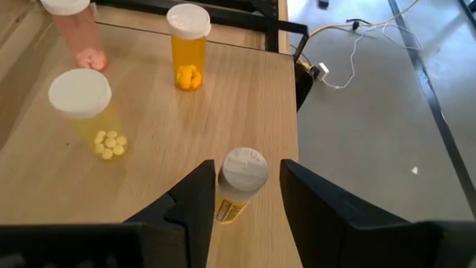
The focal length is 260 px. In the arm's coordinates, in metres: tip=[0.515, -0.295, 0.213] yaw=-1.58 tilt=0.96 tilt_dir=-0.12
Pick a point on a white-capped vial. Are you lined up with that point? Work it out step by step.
White-capped vial: at (238, 185)
Where the gripper would land if lowered straight down: (252, 169)
Gap right in the image ≈ -0.007 m
Gap up in the image ≈ -0.008 m
Image right, in the arm's axes = (cos(yaw), sin(yaw)) = (cos(-1.58), sin(-1.58)) = (-0.009, -1.000)
Image up, in the arm's axes = (-sin(yaw), cos(yaw)) = (1.000, -0.009)
Move = gap right × image right + gap up × image up = -0.007 × (-0.009, -1.000) + (-0.008) × (1.000, -0.009) = (-0.008, 0.007) m
New position = tip + move = (0.515, -0.295) + (-0.008, 0.007) = (0.507, -0.288) m
Distance to move = √((-0.008)² + 0.007²) = 0.011 m
Lined up (within 0.02 m)? 0.011 < 0.02, so yes
